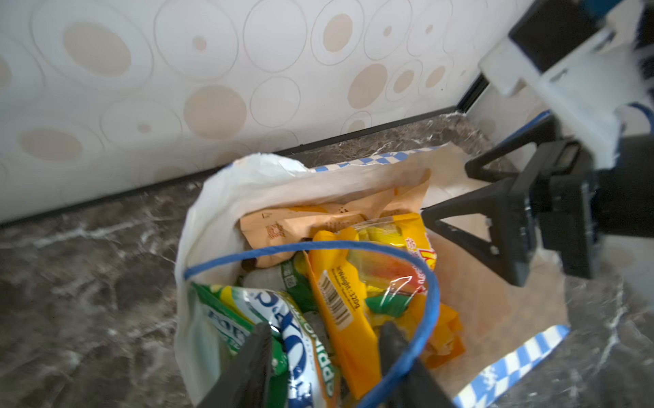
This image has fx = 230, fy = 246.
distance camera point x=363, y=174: 25.4 centimeters
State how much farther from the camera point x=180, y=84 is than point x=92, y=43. 7.7 centimeters
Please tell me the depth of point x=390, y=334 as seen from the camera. 8.3 centimeters
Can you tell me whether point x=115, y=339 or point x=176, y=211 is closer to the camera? Point x=115, y=339
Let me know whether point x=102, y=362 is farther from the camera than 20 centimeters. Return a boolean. True
